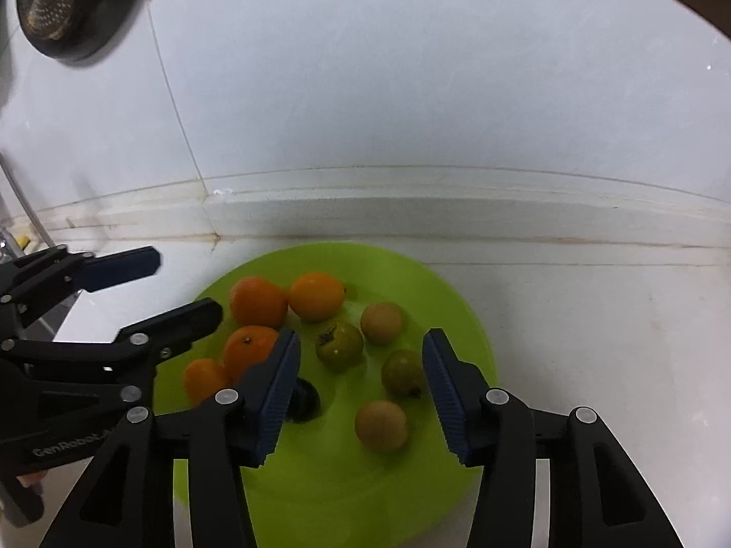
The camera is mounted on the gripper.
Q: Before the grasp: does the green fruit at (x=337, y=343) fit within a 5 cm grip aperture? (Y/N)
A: Y.
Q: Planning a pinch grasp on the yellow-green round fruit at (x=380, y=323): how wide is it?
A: Roughly 2.6 cm.
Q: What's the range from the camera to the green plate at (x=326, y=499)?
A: Roughly 12.5 cm.
